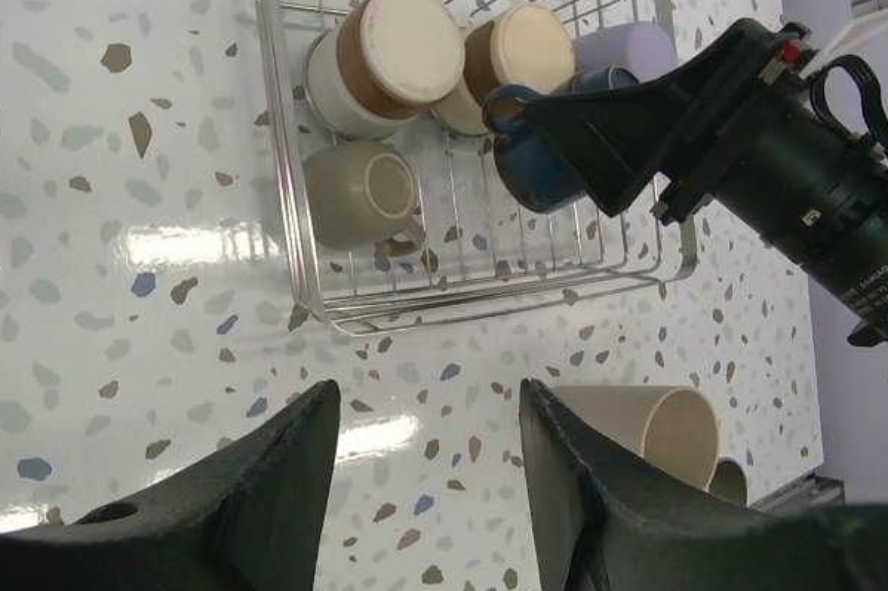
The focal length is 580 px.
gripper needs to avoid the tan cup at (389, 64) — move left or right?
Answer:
right
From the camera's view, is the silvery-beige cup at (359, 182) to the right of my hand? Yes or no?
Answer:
no
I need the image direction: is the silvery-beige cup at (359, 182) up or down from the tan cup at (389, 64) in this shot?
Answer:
down
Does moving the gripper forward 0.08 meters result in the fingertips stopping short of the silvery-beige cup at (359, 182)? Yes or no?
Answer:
yes
